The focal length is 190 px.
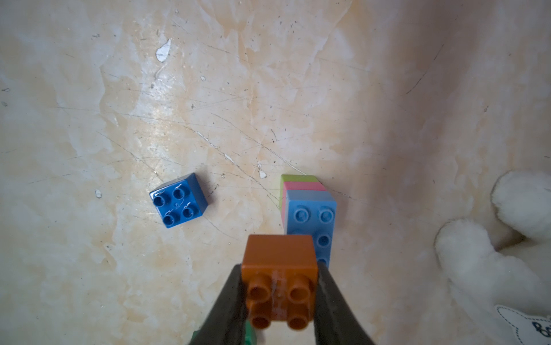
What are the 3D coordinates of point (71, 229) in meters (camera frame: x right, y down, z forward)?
(-0.185, 0.050, 0.174)

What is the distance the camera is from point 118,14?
0.142 meters

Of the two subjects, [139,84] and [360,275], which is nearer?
[139,84]

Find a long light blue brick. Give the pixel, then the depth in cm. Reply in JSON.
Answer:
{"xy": [313, 214], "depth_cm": 12.9}

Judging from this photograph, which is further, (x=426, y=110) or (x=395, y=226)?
(x=395, y=226)

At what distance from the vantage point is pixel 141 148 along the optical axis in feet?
0.538

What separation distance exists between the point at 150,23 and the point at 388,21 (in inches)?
7.39

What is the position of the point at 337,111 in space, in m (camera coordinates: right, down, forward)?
(0.055, -0.048, 0.172)

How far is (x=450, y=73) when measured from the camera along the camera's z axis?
17.3 centimetres

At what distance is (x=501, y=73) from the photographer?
0.177 metres

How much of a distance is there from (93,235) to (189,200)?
104 millimetres

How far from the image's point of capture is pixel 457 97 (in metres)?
0.179

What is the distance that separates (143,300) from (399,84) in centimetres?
31.4

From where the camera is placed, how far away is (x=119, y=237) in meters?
0.180

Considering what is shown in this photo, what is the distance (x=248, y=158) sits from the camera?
0.571 ft

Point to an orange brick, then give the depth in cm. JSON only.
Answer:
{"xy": [280, 262], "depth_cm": 8.4}

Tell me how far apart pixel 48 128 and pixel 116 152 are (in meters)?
0.051

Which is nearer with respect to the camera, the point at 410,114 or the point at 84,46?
the point at 84,46

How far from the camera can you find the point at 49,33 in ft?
0.461
